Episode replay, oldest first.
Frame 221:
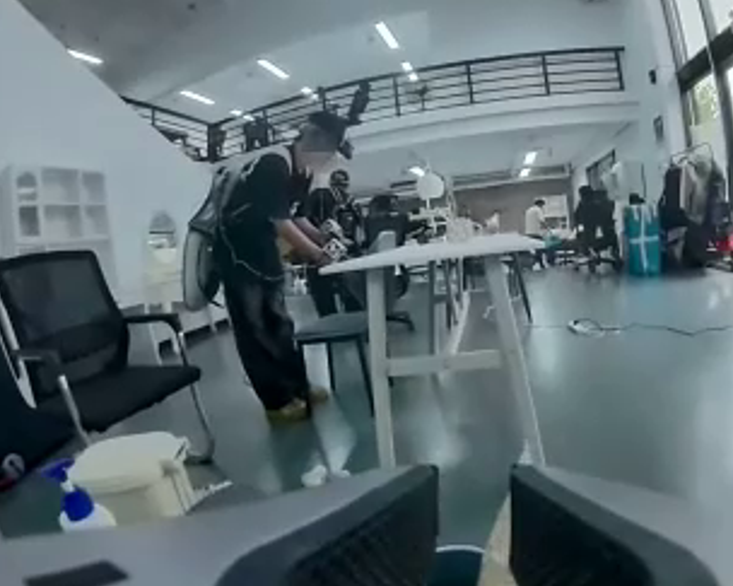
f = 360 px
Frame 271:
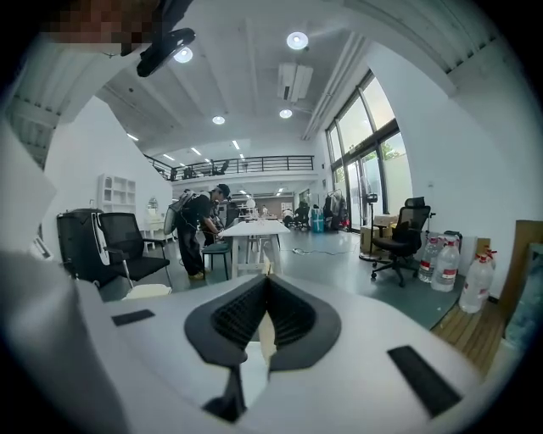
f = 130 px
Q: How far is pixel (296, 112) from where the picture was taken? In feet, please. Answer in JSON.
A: {"value_ft": 15.1}
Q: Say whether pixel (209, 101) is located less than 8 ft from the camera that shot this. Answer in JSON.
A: {"value": false}
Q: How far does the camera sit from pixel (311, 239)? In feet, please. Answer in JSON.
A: {"value_ft": 11.1}
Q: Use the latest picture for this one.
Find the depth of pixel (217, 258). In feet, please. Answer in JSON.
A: {"value_ft": 7.5}
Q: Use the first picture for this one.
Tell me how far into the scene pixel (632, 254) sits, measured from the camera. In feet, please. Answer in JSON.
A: {"value_ft": 10.7}
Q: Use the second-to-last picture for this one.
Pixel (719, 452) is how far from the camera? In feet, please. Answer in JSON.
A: {"value_ft": 2.4}
